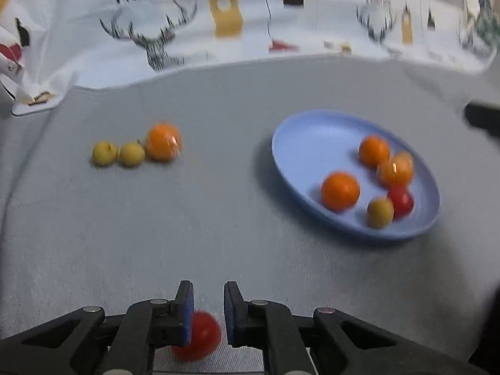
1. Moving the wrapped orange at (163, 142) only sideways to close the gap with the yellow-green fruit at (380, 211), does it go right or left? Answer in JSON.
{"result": "right"}
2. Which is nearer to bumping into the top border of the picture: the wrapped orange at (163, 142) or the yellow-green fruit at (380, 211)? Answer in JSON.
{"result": "the wrapped orange"}
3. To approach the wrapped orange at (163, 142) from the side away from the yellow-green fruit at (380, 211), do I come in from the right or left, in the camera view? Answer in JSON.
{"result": "left"}
